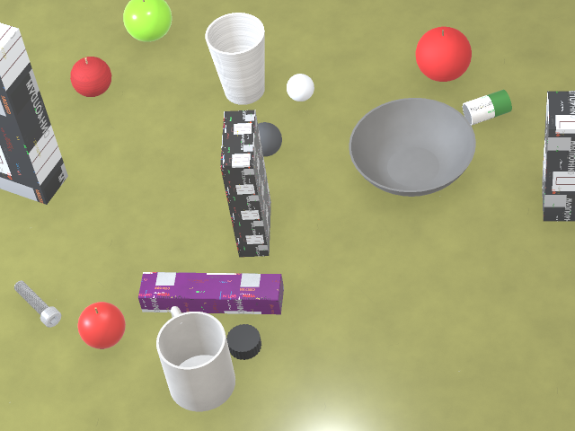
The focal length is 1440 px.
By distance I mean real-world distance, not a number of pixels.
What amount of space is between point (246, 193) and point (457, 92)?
1.363 ft

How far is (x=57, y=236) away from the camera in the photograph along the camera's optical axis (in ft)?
6.456

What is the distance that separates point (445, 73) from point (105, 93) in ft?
1.646

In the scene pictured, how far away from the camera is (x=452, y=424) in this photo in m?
1.722

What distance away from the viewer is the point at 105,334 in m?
1.804

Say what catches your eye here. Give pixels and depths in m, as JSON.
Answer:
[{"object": "cup", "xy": [238, 56], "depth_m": 1.997}, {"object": "cap", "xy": [243, 341], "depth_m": 1.806}]

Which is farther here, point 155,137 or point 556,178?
point 155,137

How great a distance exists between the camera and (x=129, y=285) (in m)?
1.902

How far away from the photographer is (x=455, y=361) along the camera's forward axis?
177.7cm

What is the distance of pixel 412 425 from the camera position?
5.665 feet

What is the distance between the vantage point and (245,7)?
2.220 metres

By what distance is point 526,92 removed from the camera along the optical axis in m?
2.049

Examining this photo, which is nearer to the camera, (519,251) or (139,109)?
(519,251)

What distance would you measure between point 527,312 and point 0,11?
98.8 cm

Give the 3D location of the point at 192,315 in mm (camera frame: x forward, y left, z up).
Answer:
(1749, 115, -122)

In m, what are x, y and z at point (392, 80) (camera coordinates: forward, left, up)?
(2.091, -0.152, 0.196)

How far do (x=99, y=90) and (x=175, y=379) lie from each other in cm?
55.4
